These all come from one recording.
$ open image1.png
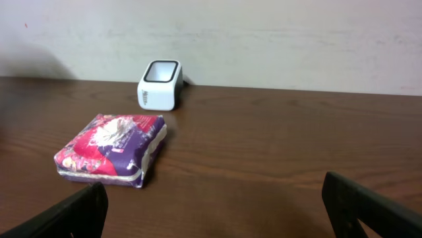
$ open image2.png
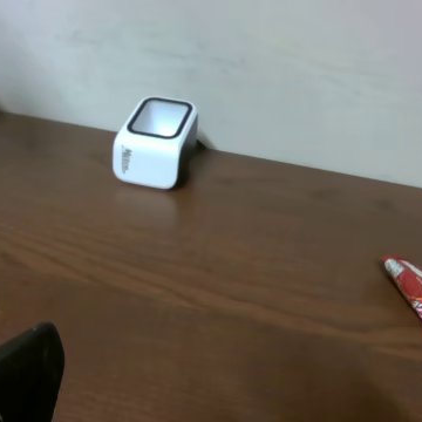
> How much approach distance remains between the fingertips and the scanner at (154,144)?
~15.6 inches
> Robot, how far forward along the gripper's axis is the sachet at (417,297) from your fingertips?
~8.4 inches
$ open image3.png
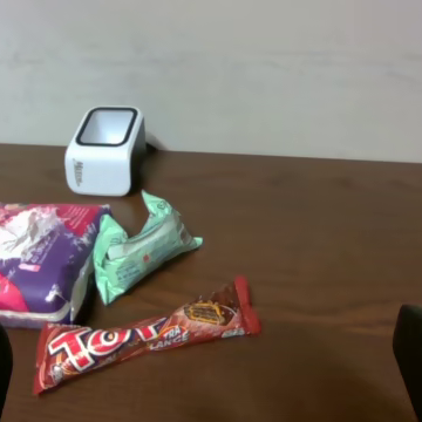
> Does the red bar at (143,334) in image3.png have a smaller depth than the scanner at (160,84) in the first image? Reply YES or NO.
YES
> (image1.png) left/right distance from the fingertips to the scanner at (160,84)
left 4.4 inches
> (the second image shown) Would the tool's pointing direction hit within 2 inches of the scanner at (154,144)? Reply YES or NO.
NO
